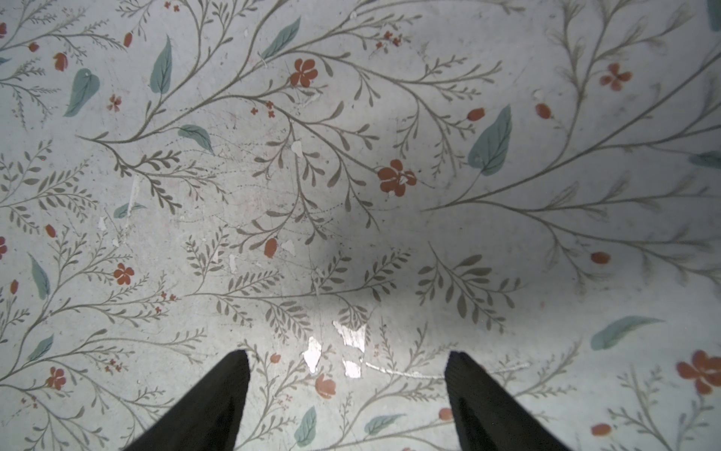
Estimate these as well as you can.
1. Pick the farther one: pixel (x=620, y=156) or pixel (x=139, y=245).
Pixel (x=139, y=245) is the farther one.
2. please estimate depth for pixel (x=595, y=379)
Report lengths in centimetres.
Approximately 12.4 cm.
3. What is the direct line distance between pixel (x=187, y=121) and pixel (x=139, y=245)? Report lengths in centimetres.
About 8.0 cm.
